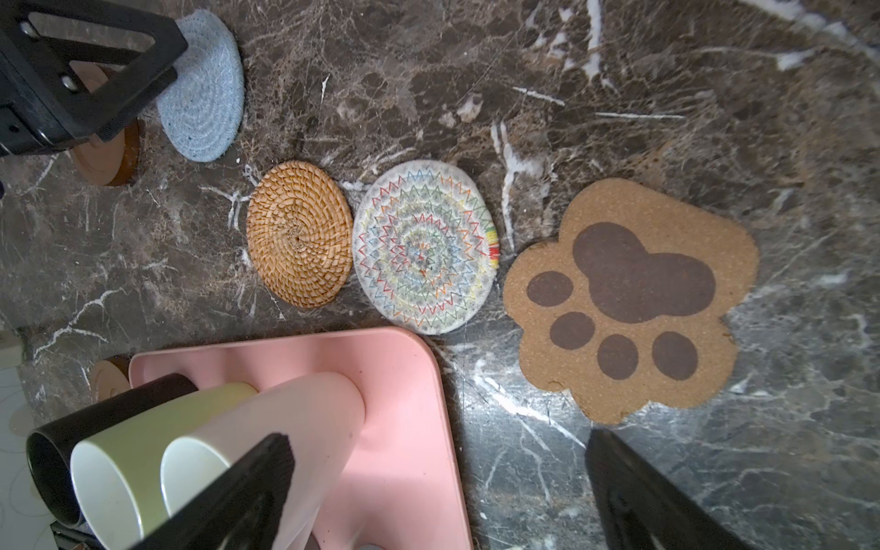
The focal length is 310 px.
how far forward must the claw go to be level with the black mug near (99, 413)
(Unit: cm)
Counting only the direction the gripper points, the black mug near (99, 413) is ahead of the jaw tips by 12 centimetres.
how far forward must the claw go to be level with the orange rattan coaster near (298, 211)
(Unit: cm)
Counting only the direction the gripper points, the orange rattan coaster near (298, 211) is ahead of the jaw tips by 17 centimetres.
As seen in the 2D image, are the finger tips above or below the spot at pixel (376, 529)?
The finger tips appear above the spot at pixel (376, 529) in the 2D image.
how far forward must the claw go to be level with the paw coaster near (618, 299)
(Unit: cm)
Counting only the direction the gripper points, the paw coaster near (618, 299) is ahead of the jaw tips by 8 centimetres.
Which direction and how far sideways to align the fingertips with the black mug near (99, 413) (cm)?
For the fingers to line up with the black mug near (99, 413), the hand should shift 30 centimetres left.
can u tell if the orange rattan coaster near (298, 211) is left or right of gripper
With respect to the fingers, the orange rattan coaster near (298, 211) is located on the left.
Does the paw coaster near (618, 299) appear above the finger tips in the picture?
Yep.
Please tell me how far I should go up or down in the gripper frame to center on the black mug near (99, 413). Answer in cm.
The up/down move of the end effector in its own frame that lines it up with the black mug near (99, 413) is 13 centimetres down.
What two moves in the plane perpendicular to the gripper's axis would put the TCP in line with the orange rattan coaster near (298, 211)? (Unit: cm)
The in-plane displacement from the gripper axis to the orange rattan coaster near (298, 211) amounts to 11 centimetres left and 2 centimetres up.
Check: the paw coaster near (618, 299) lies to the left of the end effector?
nope
